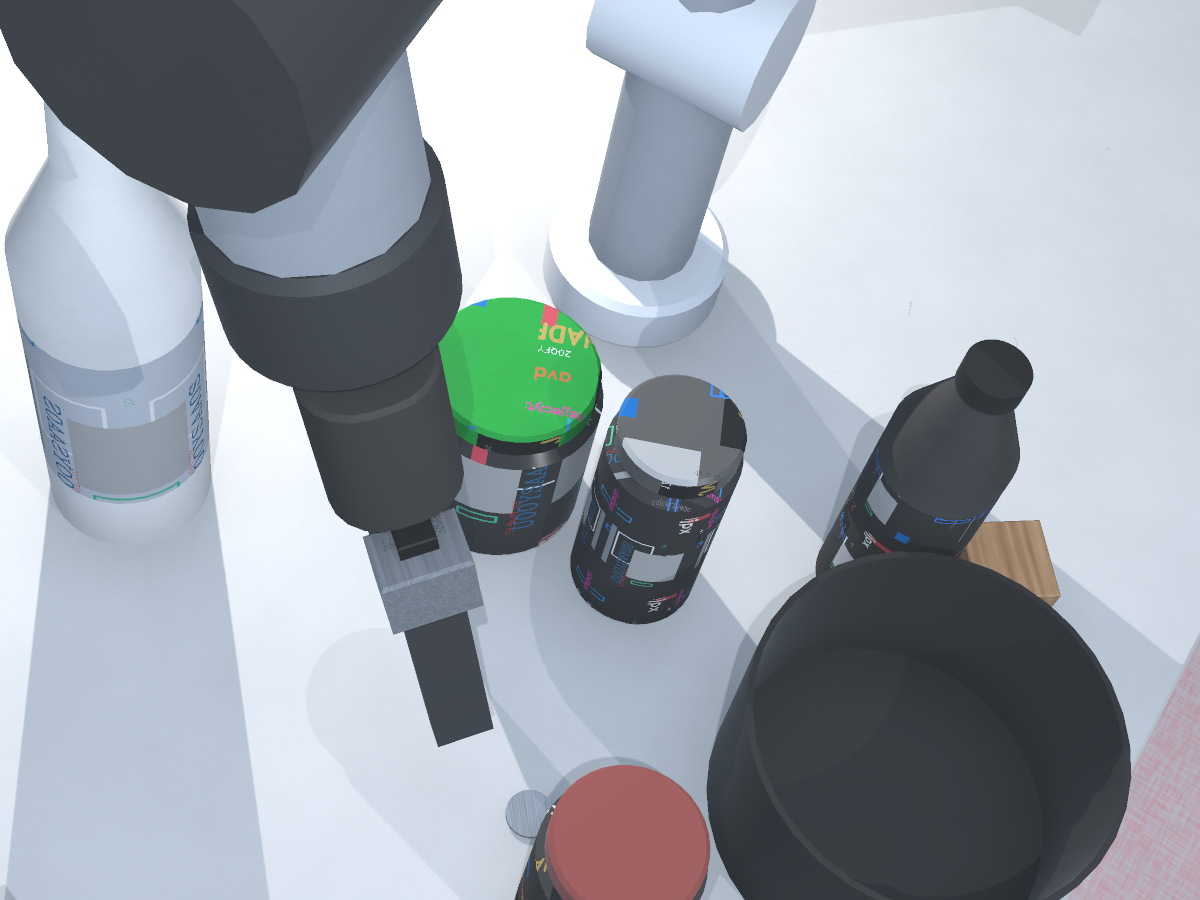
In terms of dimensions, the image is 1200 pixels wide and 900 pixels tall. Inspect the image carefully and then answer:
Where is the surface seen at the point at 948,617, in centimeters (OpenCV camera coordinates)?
(16.5, 7.9, 86.1)

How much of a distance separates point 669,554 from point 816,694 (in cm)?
11.7

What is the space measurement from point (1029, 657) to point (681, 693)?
16.4 centimetres

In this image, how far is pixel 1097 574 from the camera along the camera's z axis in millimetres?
947

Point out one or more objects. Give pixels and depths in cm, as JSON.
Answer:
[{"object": "jar", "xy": [520, 419], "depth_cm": 81.4}, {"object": "bottle", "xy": [937, 463], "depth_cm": 79.2}]

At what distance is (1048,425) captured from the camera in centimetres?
99.3

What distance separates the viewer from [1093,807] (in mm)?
807

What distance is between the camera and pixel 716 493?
0.795 m

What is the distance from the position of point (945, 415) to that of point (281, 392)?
0.343m

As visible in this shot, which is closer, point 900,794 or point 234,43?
point 234,43

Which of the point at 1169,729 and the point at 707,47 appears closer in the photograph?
the point at 707,47

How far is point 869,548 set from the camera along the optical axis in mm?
857

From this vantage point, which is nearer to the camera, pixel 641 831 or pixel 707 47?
pixel 641 831

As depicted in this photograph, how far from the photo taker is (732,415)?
797mm

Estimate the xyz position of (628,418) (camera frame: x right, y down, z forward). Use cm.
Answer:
(1.2, -1.4, 78.8)

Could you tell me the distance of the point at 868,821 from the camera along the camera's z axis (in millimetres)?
851

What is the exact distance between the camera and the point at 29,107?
3.277 ft

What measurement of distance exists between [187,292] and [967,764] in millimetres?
427
